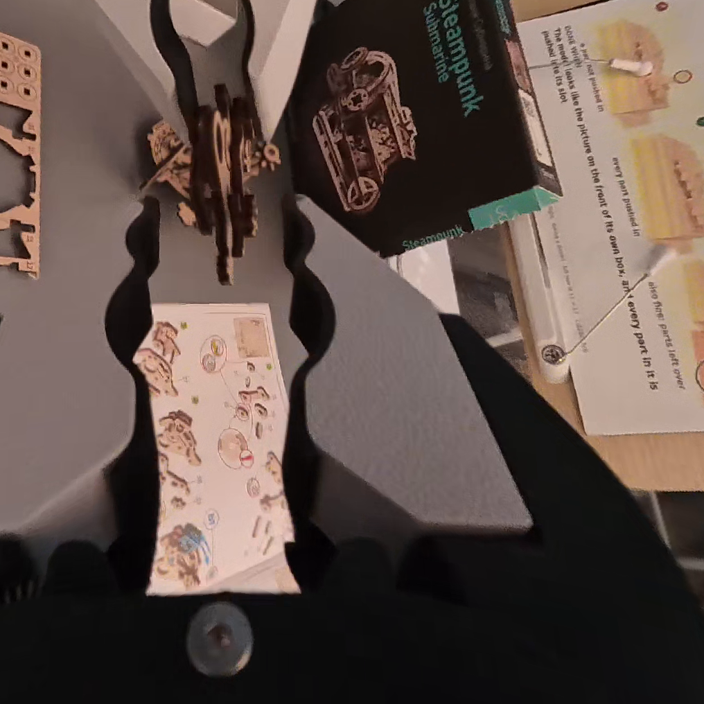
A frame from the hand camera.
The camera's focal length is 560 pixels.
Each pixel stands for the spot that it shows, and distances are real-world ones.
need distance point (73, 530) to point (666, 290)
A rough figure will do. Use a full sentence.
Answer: Point (666, 290) lies at a distance from point (73, 530) of about 38 cm.
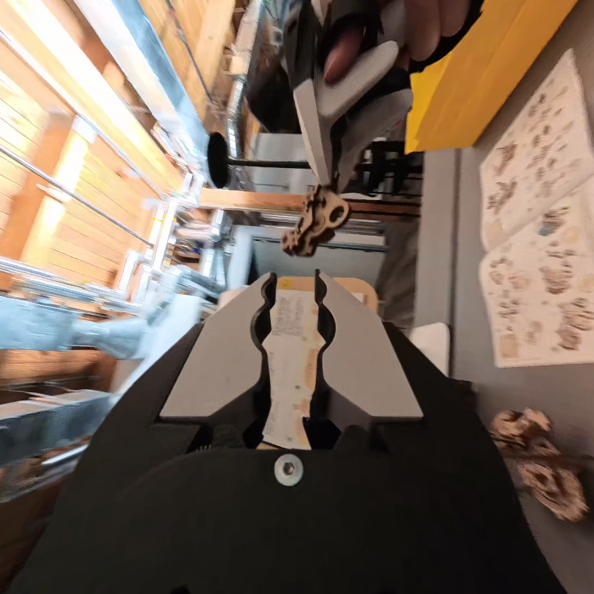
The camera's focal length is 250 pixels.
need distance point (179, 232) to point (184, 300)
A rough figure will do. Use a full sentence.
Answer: Point (184, 300) lies at a distance from point (179, 232) of about 112 cm.
